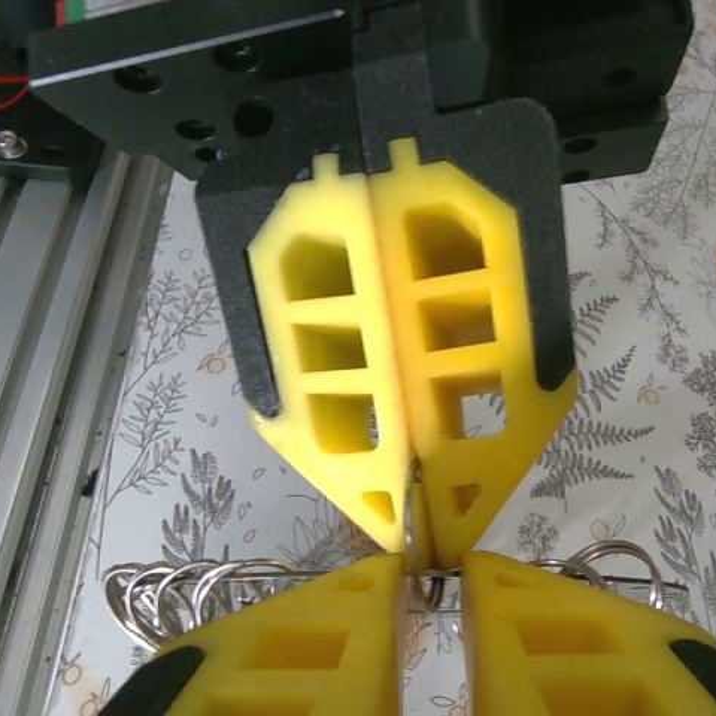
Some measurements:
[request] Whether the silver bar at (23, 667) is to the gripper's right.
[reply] No.
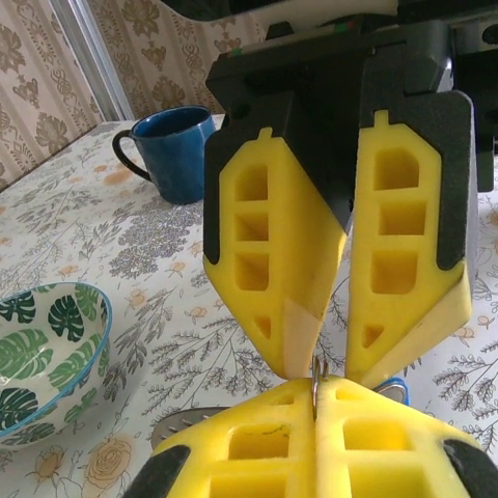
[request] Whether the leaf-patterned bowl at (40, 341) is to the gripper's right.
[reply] No.
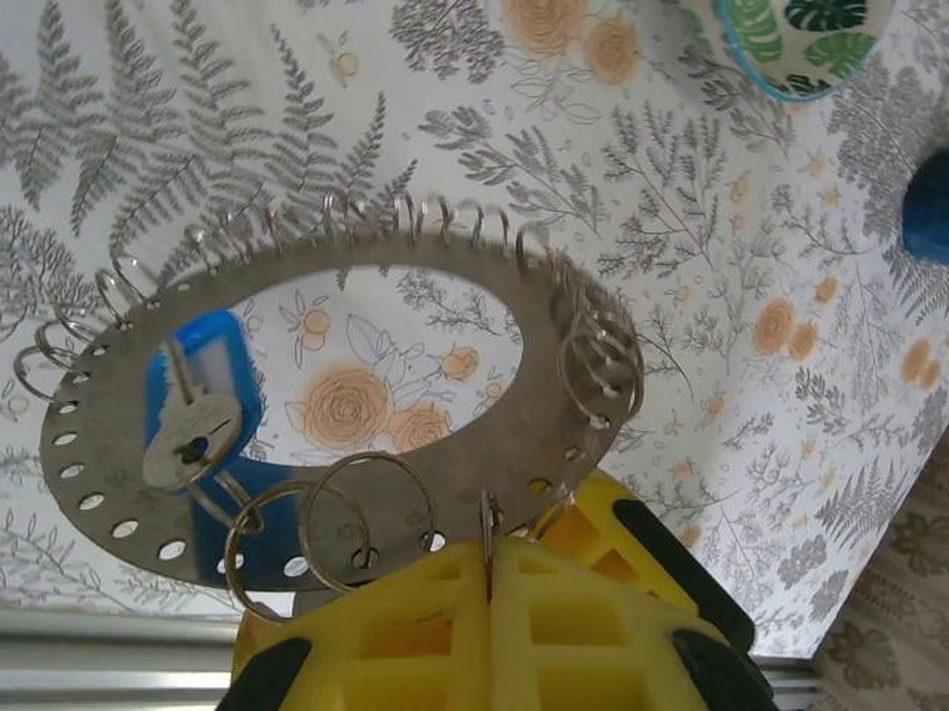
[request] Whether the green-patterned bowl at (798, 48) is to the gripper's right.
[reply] Yes.
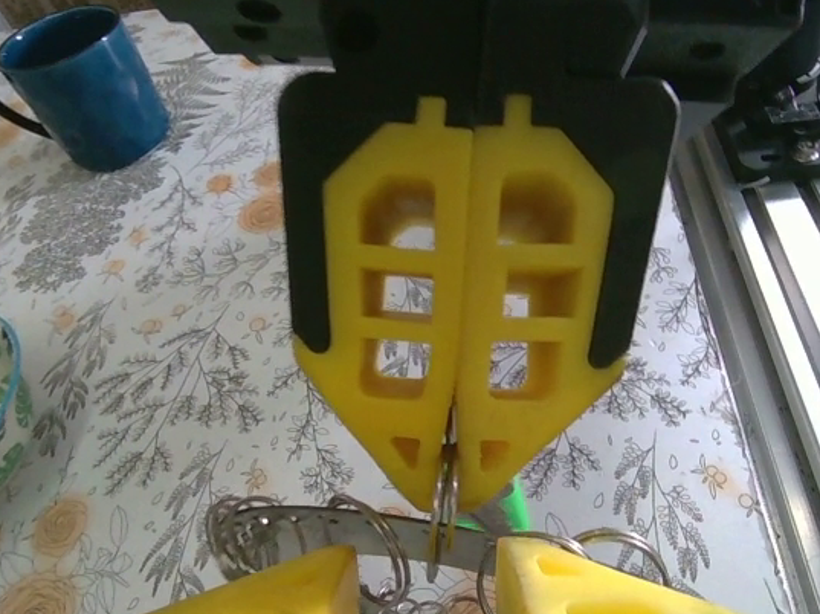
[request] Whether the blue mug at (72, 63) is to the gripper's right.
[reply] No.
